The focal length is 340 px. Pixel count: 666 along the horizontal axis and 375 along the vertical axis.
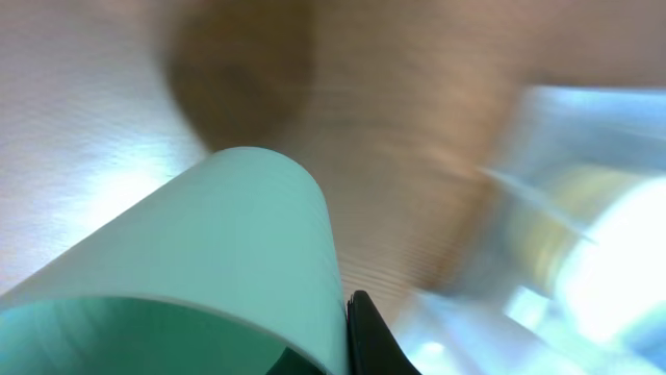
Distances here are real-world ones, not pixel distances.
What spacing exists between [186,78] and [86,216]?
0.279ft

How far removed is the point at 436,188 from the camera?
235 mm

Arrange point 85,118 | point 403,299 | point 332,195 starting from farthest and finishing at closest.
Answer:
point 403,299 → point 332,195 → point 85,118

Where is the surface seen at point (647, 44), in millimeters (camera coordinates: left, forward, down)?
(-233, 250, -107)

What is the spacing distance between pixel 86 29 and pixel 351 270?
19.5 centimetres

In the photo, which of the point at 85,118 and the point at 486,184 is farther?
the point at 486,184

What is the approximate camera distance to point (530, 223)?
246 mm

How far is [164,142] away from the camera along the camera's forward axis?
166 mm

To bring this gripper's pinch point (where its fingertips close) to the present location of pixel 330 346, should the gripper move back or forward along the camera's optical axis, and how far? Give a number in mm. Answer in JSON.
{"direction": "back", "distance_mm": 33}

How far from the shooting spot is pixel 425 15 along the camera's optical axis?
0.186 meters

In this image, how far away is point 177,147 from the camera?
0.554 ft

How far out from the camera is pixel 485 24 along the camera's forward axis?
0.656 feet

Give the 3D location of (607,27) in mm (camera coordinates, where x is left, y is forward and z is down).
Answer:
(-188, 231, -111)

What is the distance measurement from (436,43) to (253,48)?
10.4 centimetres

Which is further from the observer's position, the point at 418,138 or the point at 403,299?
the point at 403,299

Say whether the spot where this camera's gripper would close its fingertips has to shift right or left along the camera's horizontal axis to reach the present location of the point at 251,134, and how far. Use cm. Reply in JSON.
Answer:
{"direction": "left", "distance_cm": 4.4}

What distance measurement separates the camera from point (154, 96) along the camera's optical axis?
0.157 meters

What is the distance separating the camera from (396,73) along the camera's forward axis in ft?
0.634

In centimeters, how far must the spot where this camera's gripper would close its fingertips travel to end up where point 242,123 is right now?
11.5

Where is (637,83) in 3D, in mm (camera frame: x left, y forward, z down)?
(-237, 263, -82)

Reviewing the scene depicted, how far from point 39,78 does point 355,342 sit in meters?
0.167

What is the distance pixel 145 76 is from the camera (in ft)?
0.501

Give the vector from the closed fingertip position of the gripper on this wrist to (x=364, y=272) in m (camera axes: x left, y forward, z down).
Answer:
(-0.022, 0.147, 0.026)

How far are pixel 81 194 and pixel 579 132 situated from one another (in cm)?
33.1

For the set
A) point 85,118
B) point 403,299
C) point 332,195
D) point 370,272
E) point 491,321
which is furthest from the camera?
point 491,321

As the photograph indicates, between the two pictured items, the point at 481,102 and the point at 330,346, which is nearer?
the point at 330,346

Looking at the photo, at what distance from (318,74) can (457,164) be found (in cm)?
11.6
